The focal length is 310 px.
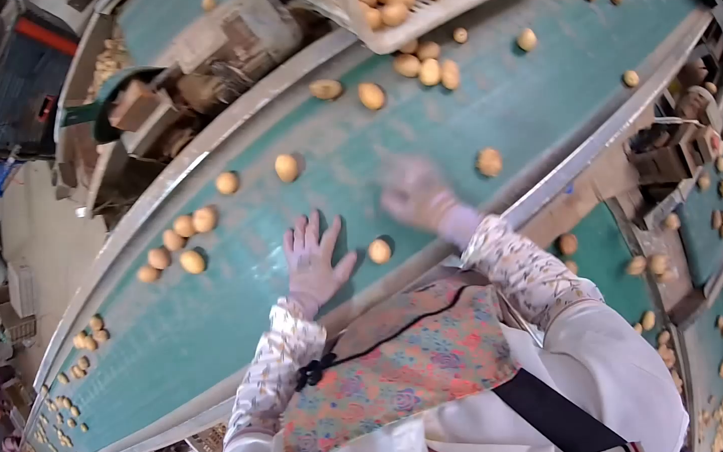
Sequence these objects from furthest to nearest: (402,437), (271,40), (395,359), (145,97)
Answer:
(271,40), (145,97), (395,359), (402,437)

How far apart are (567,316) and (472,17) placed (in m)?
0.60

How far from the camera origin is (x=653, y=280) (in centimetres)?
68.6

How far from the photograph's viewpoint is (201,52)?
39.2cm

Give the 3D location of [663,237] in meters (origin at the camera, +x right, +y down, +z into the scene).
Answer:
(0.946, 0.050, 0.628)

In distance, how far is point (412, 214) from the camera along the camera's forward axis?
46.6 cm

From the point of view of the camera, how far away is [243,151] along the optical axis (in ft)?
1.84

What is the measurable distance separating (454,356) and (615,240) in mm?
833

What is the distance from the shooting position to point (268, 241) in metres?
0.59

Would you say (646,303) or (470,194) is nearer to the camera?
(470,194)

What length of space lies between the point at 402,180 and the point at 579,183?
20.18 inches

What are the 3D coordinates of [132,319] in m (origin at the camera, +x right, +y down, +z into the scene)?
(-0.574, 0.236, 0.594)

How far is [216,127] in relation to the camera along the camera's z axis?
523 millimetres

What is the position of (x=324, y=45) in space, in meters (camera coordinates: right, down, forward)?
(-0.074, -0.332, 0.503)

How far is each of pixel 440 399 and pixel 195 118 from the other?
24.18 inches

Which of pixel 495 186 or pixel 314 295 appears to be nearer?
pixel 314 295

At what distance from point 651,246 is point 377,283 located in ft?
2.93

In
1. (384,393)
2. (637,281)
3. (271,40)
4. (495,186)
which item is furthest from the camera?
(637,281)

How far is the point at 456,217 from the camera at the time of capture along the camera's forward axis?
0.43 meters

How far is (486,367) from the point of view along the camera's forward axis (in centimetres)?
22.3

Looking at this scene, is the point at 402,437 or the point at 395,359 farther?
the point at 395,359

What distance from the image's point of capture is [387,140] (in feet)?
1.83

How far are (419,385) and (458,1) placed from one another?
1.801 feet
